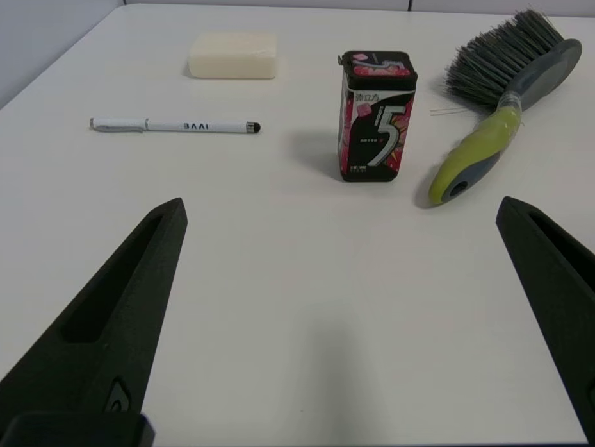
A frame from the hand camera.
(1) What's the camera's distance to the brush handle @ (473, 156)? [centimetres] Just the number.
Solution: 27.4
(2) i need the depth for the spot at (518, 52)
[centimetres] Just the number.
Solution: 36.4
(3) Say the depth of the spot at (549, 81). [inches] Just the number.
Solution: 14.3
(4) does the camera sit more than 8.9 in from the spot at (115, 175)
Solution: yes
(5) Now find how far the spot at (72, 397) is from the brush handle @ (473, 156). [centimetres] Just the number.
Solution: 26.9
